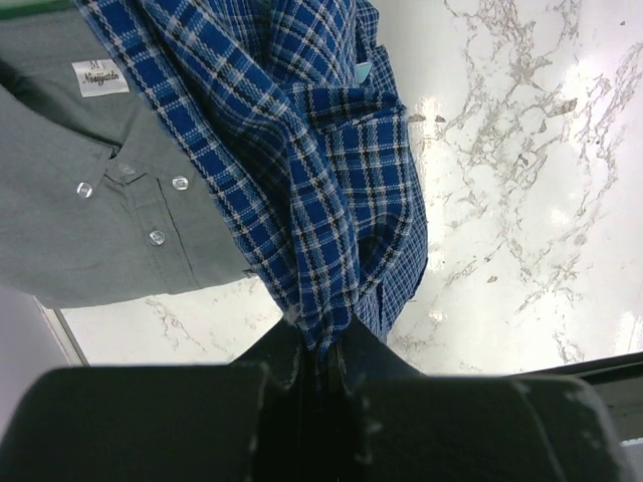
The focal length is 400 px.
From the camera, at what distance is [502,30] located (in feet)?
0.982

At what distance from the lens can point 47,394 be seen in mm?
32

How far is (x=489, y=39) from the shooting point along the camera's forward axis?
0.989 ft

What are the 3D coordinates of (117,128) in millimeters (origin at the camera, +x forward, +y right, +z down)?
(281, -151, -82)

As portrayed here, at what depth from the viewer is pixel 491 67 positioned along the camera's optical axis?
1.018 ft

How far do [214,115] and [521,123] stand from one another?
12.50 inches

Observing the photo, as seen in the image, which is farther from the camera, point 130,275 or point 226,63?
point 130,275

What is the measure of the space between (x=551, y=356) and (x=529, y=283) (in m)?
0.115

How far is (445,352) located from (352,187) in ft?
1.246

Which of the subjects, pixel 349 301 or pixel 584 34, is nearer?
pixel 349 301

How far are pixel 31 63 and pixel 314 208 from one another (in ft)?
0.919

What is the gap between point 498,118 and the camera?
328 mm

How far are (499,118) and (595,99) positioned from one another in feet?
0.273

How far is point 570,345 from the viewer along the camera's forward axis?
0.450 metres

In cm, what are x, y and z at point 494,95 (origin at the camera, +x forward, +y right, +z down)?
(32.0, 13.7, -12.0)

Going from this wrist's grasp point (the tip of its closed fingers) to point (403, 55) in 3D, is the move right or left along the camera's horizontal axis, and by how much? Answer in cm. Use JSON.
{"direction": "right", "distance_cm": 6.0}

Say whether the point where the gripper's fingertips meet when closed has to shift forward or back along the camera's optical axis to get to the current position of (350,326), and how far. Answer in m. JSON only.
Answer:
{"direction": "back", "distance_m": 0.052}

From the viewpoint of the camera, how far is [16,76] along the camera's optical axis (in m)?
0.261

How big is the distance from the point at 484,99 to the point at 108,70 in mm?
284

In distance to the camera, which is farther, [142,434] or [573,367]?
[573,367]

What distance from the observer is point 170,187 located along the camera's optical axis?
30.2 cm

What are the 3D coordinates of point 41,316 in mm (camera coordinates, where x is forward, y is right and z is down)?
(375, -275, 72)

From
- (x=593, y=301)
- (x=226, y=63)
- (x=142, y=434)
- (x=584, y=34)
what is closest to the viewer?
(x=142, y=434)

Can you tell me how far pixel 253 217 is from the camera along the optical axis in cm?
9.3

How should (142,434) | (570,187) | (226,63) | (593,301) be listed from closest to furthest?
1. (142,434)
2. (226,63)
3. (570,187)
4. (593,301)

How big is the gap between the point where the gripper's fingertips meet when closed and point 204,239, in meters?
0.200

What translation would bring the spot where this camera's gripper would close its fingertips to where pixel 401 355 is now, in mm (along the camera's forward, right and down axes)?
(283, 83, 106)
